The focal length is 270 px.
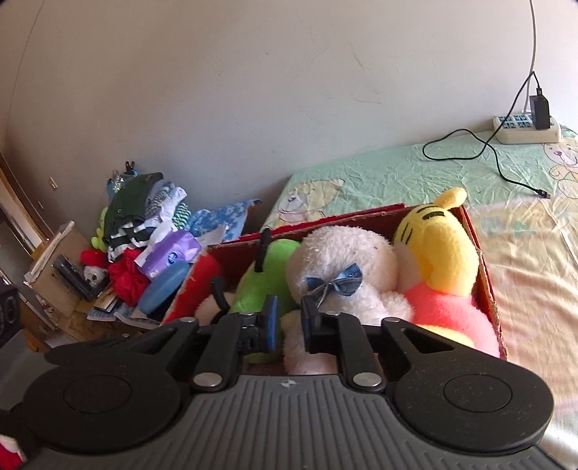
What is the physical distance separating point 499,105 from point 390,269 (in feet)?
1.936

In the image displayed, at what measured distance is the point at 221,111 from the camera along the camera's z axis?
0.671 meters

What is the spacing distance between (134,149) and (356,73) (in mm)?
788

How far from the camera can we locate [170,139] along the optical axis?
0.774 meters

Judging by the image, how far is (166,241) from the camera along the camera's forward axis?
2.038ft

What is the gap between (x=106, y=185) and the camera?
97.7cm

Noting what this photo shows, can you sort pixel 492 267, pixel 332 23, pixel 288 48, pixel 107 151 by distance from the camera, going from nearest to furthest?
pixel 492 267, pixel 332 23, pixel 288 48, pixel 107 151

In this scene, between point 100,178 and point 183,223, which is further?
point 100,178

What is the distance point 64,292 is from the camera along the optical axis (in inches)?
33.08

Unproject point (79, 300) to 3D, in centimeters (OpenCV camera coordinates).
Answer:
(-86.7, 27.0, 85.4)

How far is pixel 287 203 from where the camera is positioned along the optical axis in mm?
614

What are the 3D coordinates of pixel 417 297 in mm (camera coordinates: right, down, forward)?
(78, 38, 150)

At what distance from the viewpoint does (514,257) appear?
0.255 m

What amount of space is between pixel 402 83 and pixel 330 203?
32.1 cm

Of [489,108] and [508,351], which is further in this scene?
[489,108]

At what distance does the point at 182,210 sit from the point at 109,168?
1.624ft

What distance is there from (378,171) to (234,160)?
421 millimetres

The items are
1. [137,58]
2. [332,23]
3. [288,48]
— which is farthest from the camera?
[137,58]

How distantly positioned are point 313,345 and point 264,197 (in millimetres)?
757

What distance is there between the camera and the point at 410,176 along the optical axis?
1.601 ft

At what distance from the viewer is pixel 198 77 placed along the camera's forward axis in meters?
0.612

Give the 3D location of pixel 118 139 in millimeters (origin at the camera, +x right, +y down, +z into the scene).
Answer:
(-638, -357, 831)

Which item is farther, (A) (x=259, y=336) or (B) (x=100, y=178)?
(B) (x=100, y=178)
